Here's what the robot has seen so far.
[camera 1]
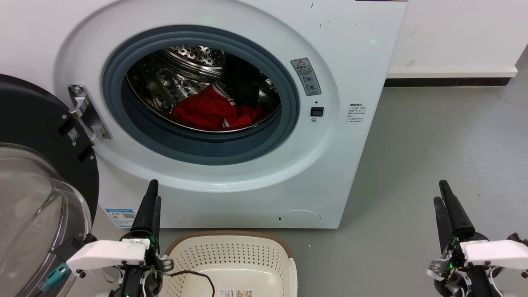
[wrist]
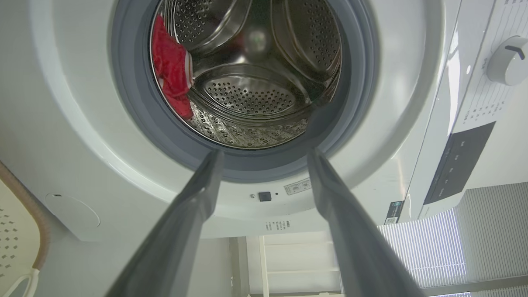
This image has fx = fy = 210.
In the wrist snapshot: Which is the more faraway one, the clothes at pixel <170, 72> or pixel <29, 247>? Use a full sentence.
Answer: Of the two, the clothes at pixel <170, 72> and pixel <29, 247>, the farther is the clothes at pixel <170, 72>.
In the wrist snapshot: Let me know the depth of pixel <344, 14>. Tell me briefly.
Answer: Pixel <344, 14> sits 23.3 cm from the camera.
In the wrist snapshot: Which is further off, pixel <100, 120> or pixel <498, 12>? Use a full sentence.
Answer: Comparing how far pixel <100, 120> and pixel <498, 12> are from the camera, the farther is pixel <100, 120>.
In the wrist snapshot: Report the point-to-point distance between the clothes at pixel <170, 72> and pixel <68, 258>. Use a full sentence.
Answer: Measured in 3D, the distance from the clothes at pixel <170, 72> to pixel <68, 258> is 49.1 cm.
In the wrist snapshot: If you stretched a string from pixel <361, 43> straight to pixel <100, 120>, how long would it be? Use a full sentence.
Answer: In the real scene, pixel <361, 43> and pixel <100, 120> are separated by 37.9 cm, point to point.
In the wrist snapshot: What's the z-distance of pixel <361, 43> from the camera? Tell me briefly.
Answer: The z-distance from the camera to pixel <361, 43> is 24.6 cm.
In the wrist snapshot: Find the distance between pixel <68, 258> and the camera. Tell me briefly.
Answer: The camera sees pixel <68, 258> at a depth of 49.4 cm.
